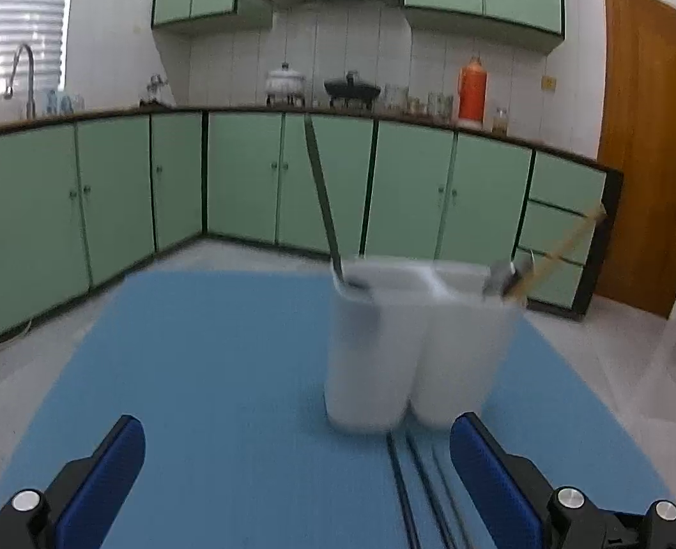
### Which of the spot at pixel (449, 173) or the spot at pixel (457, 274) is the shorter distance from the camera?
Closer: the spot at pixel (457, 274)

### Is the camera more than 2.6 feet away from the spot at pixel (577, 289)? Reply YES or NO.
YES

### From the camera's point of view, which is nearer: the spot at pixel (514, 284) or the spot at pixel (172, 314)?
The spot at pixel (514, 284) is closer.

